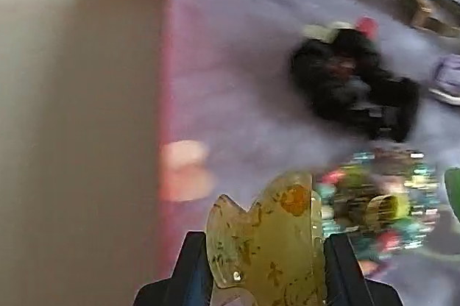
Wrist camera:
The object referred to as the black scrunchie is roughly 3.3 in long.
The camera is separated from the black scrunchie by 10.3 in.
